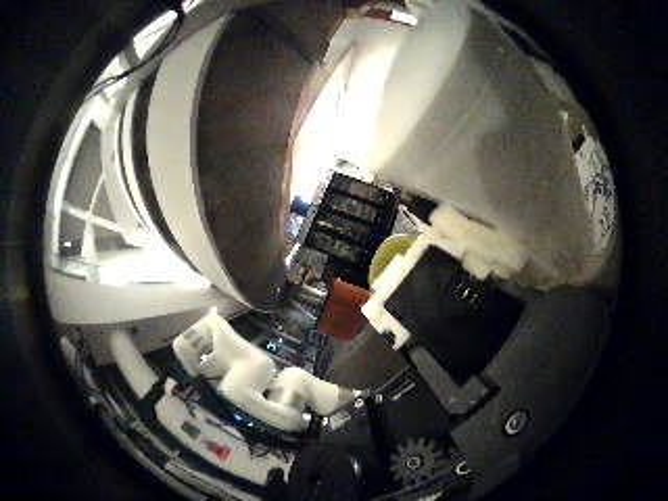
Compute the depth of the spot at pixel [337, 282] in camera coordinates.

~2.985 m

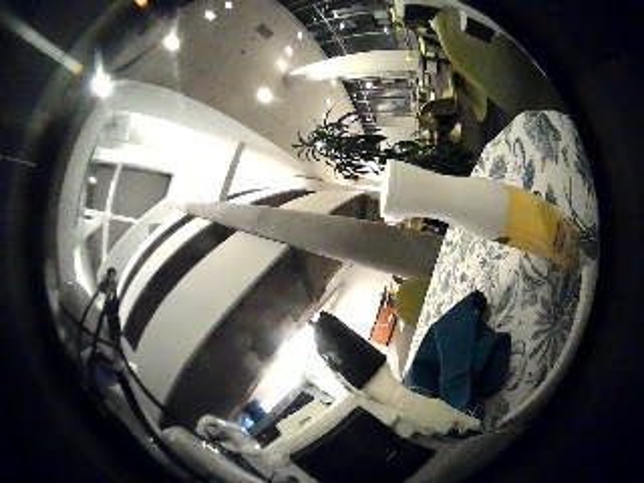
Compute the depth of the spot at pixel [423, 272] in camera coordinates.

~1.441 m

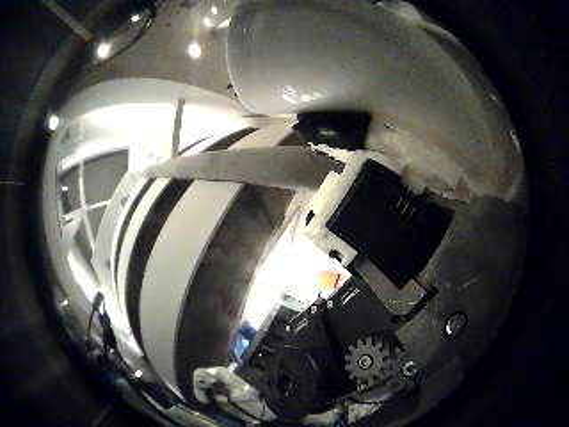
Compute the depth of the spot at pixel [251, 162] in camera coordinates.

~1.877 m

